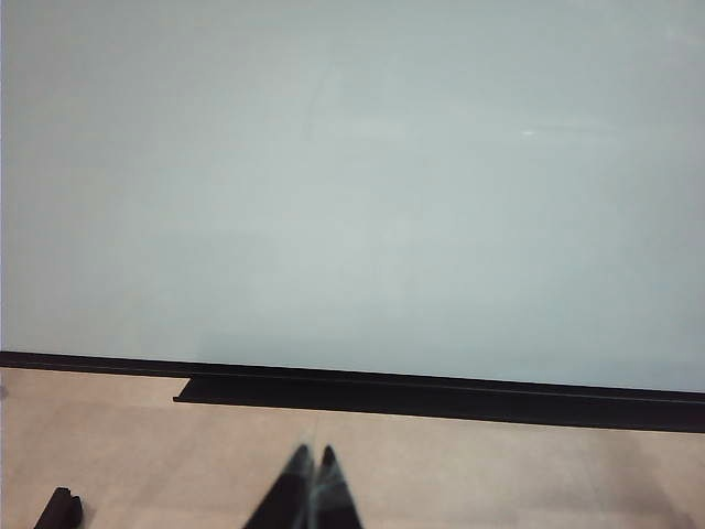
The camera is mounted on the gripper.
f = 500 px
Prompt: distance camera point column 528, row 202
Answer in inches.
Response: 19.7 in

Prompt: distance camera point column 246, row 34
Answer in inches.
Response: 17.7 in

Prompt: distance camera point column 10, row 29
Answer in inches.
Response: 18.2 in

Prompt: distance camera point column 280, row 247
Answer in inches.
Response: 21.5 in

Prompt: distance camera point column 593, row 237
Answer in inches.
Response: 20.1 in

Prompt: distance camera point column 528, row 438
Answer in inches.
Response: 20.4 in

